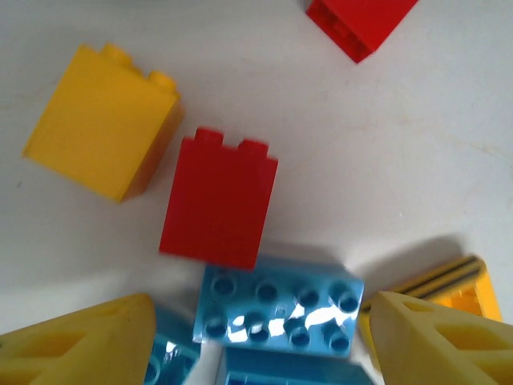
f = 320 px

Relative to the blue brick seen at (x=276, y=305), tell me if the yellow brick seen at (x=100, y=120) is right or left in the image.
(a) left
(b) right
(a) left
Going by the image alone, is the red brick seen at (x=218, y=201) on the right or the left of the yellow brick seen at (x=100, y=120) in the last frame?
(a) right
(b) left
(a) right
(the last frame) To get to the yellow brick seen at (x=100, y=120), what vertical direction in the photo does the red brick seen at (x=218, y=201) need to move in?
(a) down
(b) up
(b) up
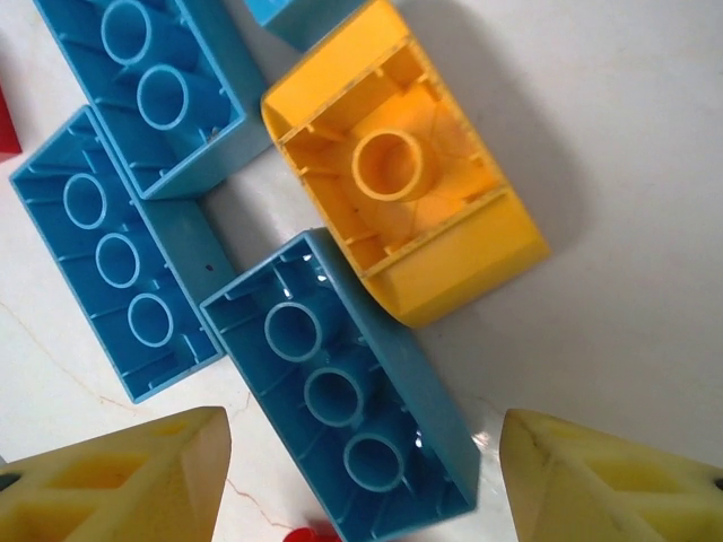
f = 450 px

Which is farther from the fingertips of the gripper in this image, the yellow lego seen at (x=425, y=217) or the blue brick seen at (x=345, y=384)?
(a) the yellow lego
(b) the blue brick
(a) the yellow lego
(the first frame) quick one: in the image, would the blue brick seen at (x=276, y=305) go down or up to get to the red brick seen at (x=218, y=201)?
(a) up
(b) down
(a) up
